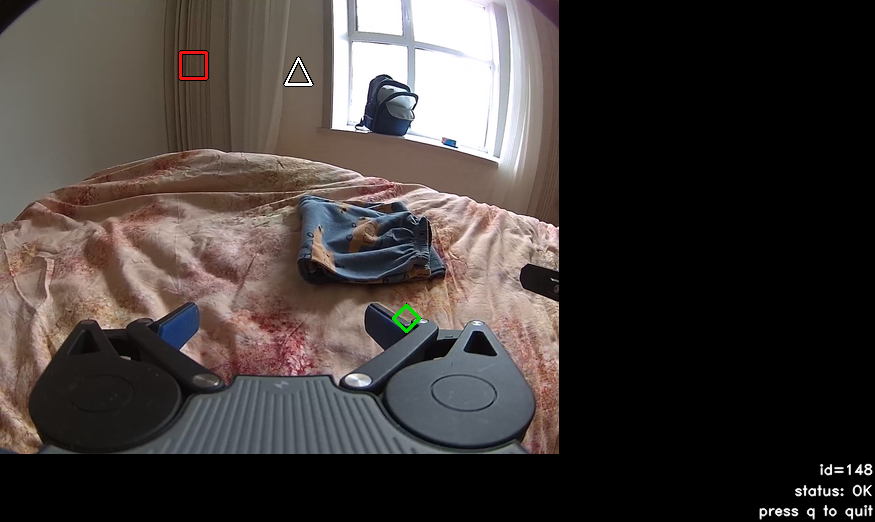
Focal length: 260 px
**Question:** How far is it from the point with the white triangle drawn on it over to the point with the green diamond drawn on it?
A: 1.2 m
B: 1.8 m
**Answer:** B: 1.8 m

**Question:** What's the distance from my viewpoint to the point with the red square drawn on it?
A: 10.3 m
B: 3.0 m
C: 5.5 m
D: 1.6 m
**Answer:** D: 1.6 m

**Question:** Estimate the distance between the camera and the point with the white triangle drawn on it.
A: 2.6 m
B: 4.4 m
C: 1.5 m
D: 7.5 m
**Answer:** C: 1.5 m

